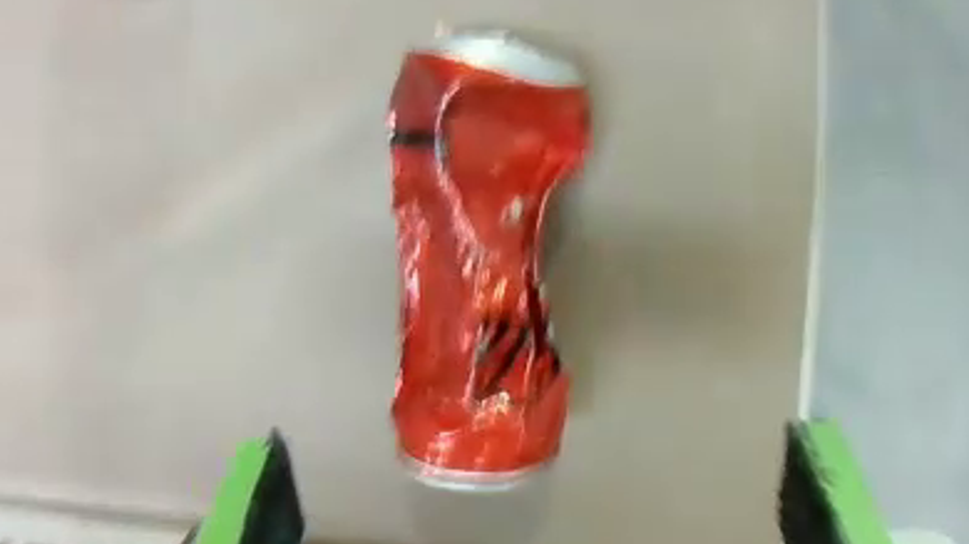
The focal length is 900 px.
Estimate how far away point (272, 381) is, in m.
0.30
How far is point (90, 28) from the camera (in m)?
0.29
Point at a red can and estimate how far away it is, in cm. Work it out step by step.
Location: (490, 113)
Edges: (489, 33), (489, 485)
Apparent size = 485 - 33 = 452 px
True size ~ 13.0 cm
Depth = focal length * true size / apparent size = 900 * 13.0 / 452 = 25.9 cm
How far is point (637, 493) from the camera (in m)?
0.30
